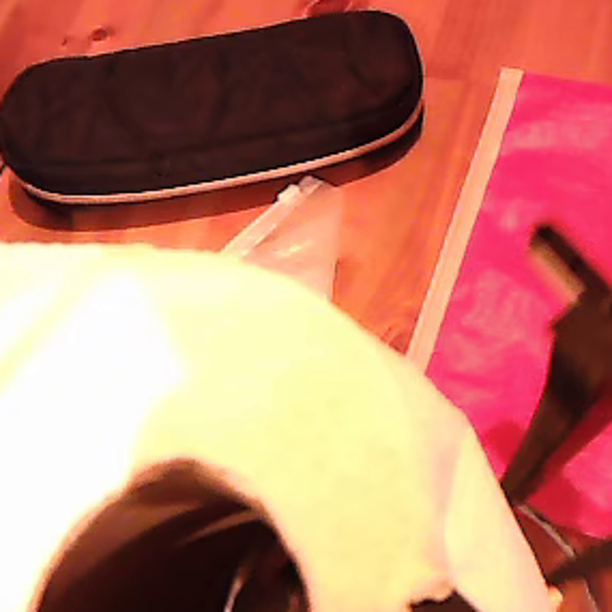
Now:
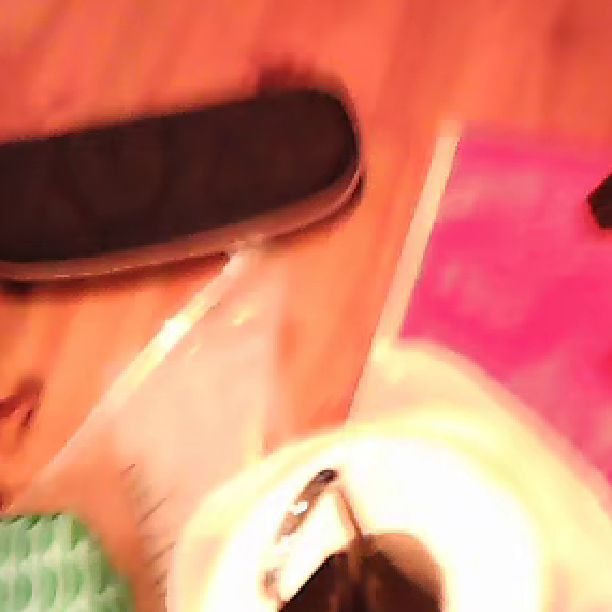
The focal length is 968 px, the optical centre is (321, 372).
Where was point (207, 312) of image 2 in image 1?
[259, 242]
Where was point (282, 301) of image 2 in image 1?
[337, 235]
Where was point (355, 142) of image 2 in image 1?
[419, 71]
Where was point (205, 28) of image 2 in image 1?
out of view
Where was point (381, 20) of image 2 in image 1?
out of view
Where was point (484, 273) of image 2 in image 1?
[547, 211]
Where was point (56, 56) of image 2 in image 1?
out of view
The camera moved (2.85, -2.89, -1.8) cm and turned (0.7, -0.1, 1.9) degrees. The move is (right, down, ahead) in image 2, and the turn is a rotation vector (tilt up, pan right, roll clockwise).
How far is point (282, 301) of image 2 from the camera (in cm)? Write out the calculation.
Match in image 1: (337, 235)
Lens distortion: small
With the camera's turn undone = (337, 235) rotated by (-0.7, 0.1, -1.9) degrees = (334, 247)
Shift in y = 247 - 301 = -54 px
Pixels from centre = 247 - 372 = -125 px
Depth = (focal length * move down - pixels from centre * move ahead) / shift = (968 * (-2.89) - (-125) * (-1.8)) / (-54) = (-2797.52 - 225) / (-54) = -3022.52 / (-54) = 56.0 cm
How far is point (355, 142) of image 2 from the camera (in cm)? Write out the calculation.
Match in image 1: (419, 71)
Lens distortion: small
With the camera's turn undone = (419, 71) rotated by (-0.7, 0.1, -1.9) degrees = (411, 81)
Shift in y = 81 - 142 = -61 px
Pixels from centre = 81 - 372 = -291 px
Depth = (focal length * move down - pixels from centre * move ahead) / shift = (968 * (-2.89) - (-291) * (-1.8)) / (-61) = (-2797.52 - 523.8) / (-61) = -3321.32 / (-61) = 54.4 cm
